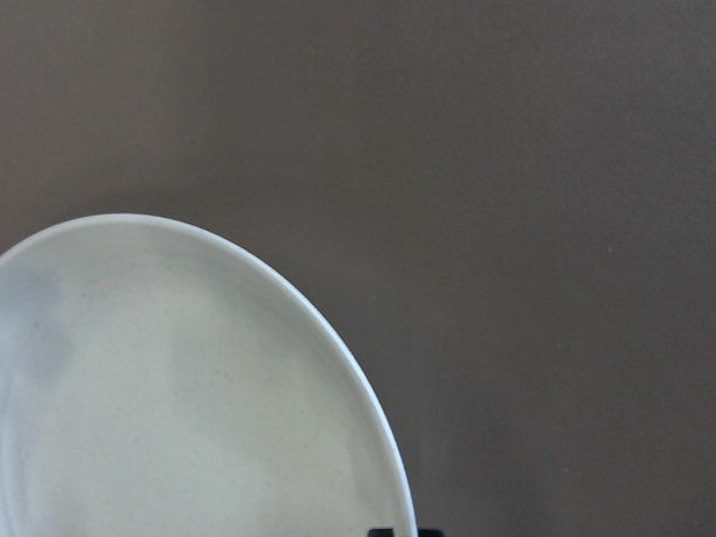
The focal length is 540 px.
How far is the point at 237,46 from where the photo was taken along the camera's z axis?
185 millimetres

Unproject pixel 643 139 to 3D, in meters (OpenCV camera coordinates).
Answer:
(0.080, -0.036, 0.150)

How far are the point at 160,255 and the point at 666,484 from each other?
0.173 m

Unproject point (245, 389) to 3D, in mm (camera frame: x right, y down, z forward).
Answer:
(-39, 42, 185)

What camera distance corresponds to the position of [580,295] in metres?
0.157

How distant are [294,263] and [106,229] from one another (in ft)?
0.207

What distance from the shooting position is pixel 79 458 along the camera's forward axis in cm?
21.1

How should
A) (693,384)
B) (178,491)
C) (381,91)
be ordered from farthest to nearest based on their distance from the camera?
1. (178,491)
2. (381,91)
3. (693,384)

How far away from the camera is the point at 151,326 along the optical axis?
0.196m

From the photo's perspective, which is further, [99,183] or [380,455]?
[99,183]

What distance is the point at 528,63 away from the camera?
0.517 feet

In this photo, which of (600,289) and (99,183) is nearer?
(600,289)

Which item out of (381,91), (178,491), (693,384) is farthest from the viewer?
(178,491)

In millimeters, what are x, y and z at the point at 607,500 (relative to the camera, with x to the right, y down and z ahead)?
(74, 69, 158)

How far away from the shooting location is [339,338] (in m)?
0.172

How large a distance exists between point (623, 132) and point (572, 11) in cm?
3.8

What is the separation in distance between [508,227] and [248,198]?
8.8 cm

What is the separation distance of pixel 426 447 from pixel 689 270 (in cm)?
9.4

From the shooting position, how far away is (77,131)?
0.679ft

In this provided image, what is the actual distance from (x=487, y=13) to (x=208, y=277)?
12.2 centimetres

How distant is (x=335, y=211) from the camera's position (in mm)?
178

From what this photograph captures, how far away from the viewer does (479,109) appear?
0.162m

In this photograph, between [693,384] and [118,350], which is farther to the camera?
[118,350]
